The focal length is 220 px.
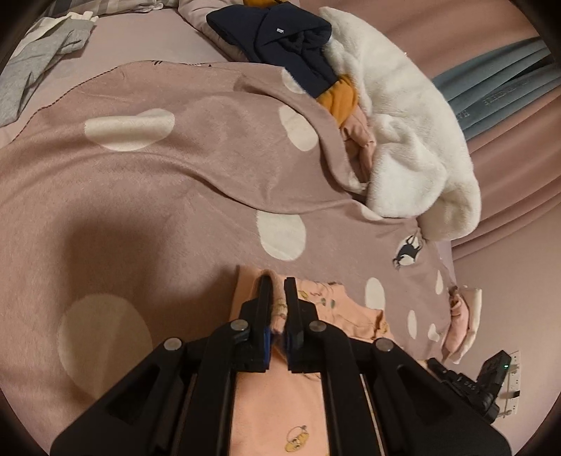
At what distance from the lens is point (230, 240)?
0.166 m

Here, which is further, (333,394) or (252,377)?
(252,377)

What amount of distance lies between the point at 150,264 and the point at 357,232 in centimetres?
27.4

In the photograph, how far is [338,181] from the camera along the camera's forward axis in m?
0.282

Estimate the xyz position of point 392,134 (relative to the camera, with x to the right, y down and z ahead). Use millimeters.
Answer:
(179, -154, 291)

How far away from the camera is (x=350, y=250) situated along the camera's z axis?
0.282m

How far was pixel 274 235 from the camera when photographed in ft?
0.661

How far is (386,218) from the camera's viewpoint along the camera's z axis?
1.077 ft

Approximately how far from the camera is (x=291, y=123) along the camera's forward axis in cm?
21.1

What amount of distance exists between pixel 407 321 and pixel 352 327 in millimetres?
234

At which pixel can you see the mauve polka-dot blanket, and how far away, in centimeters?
(158, 196), 12.9 centimeters

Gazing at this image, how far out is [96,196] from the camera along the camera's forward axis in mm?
97

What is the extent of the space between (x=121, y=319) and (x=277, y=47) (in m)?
0.378

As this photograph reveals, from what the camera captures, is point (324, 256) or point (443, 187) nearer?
point (324, 256)

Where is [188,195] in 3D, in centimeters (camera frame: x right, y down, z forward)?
(-6.9, -2.6, 14.9)

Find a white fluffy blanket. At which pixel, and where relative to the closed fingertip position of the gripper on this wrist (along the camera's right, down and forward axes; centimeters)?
(414, 147), offset (21.4, -16.7, 15.0)

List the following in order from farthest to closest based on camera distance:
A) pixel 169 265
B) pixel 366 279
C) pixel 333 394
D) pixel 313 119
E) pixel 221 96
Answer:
pixel 366 279 > pixel 313 119 > pixel 221 96 > pixel 169 265 > pixel 333 394

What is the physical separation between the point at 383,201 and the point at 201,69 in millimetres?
318

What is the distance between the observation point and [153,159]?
12.6 cm
